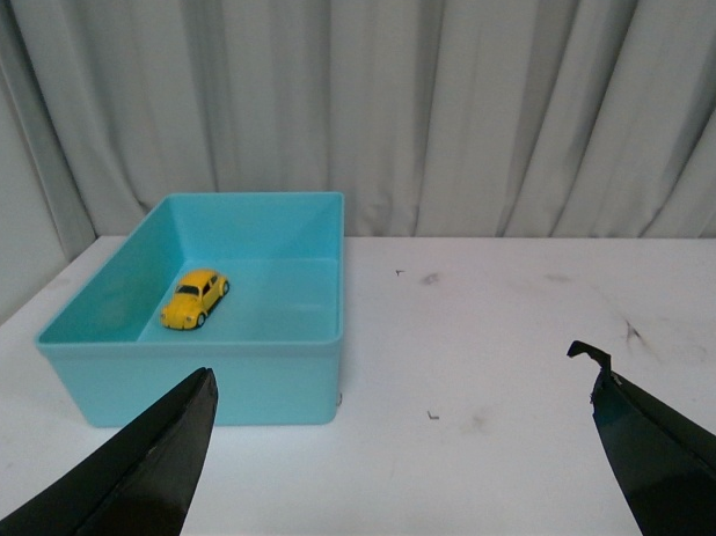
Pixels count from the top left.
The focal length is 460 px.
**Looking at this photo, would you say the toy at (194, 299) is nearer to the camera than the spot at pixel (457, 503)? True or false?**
False.

